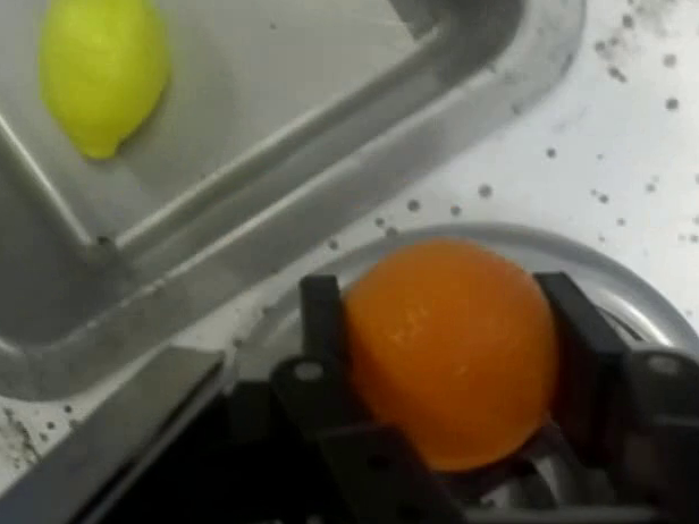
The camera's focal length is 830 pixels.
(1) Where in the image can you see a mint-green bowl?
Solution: I can't find the mint-green bowl in this picture.
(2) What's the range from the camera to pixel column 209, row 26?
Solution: about 25.9 centimetres
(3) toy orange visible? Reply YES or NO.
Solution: YES
